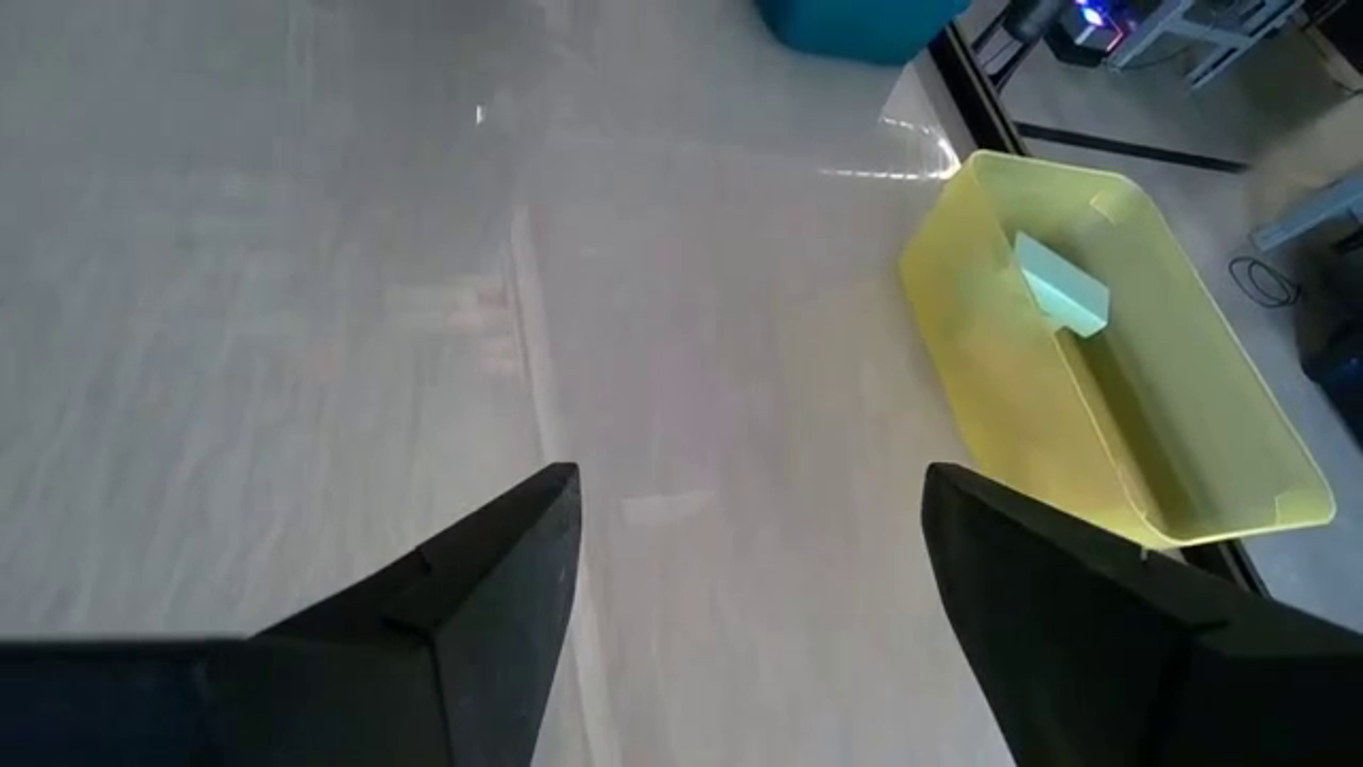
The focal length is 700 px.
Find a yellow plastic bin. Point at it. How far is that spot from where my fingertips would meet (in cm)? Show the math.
Where the fingertips would meet: at (743, 500), depth ≈ 10.9 cm
Yellow plastic bin: at (1108, 365), depth ≈ 37.2 cm
Ahead = object depth - fingertip depth = 37.2 - 10.9 = 26.3 cm
Right of the fingertips ≈ 22.3 cm
Down from the fingertips ≈ -2.7 cm
Straight-line distance = √(ahead² + right² + down²) = √(26.3² + 22.3² + (-2.7)²) = 34.6 cm
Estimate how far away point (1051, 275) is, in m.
0.347
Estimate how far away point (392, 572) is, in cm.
7.0
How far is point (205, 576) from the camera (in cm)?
19.1
